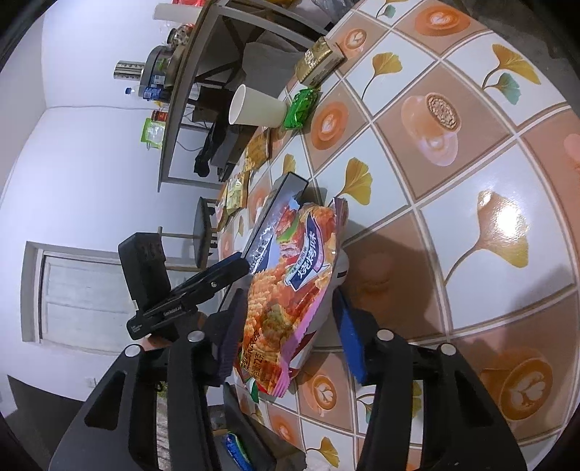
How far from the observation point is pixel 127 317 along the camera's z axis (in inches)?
58.76

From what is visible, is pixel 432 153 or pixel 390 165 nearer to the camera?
pixel 432 153

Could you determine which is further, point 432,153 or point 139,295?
point 139,295

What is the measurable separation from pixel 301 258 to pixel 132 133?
2535 millimetres

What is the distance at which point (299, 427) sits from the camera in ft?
0.733

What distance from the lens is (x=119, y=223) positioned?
147.7 centimetres

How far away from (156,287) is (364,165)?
250 millimetres

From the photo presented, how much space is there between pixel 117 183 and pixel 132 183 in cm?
15.7

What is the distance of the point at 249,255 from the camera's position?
22.0cm

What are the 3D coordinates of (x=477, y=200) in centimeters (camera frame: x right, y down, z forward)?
(12.2, -2.5, 10.4)

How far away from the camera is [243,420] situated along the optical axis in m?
0.538

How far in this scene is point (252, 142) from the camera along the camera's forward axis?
41.5cm

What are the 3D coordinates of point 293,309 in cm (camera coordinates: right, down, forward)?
(0.3, 3.8, 11.7)

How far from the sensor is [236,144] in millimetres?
1241

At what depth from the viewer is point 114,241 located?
142.2cm

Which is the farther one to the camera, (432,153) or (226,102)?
(226,102)

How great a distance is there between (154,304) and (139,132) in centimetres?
242.0

